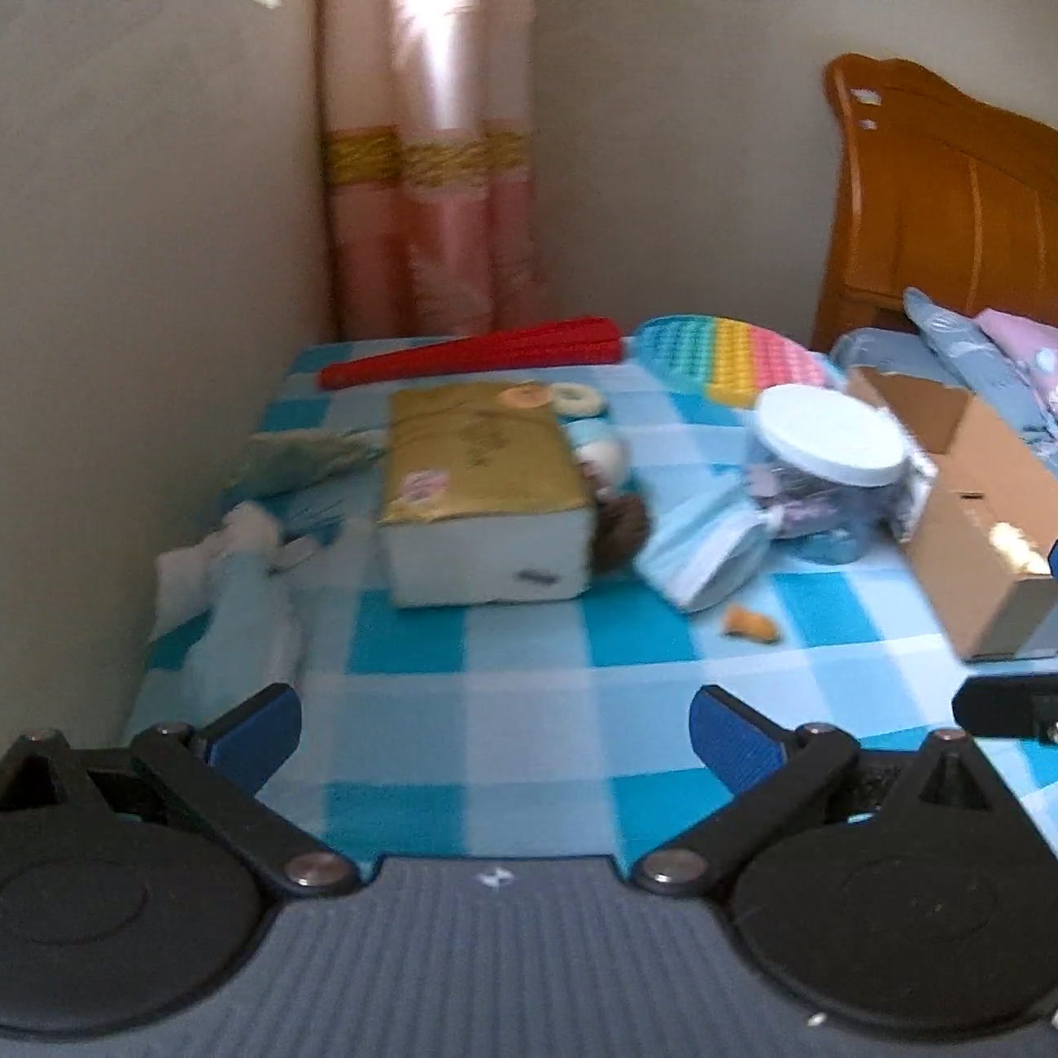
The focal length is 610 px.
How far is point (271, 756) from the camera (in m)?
0.120
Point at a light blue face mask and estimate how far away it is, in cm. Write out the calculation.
Pixel: (707, 545)
Opposite edges: (676, 506), (737, 589)
Span in the image = sqrt((737 - 676)^2 + (589 - 506)^2) = 103 px
Real span: about 5.5 cm
Depth = focal length * real span / span in the image = 610 * 5.5 / 103 = 32.6 cm
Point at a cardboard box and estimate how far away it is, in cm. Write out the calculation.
Pixel: (491, 512)
Opposite edges: (384, 497), (589, 487)
Span in the image = sqrt((589 - 384)^2 + (497 - 487)^2) = 205 px
Real span: about 9.5 cm
Depth = focal length * real span / span in the image = 610 * 9.5 / 205 = 28.3 cm
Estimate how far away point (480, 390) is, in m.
0.352
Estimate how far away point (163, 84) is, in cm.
22.8
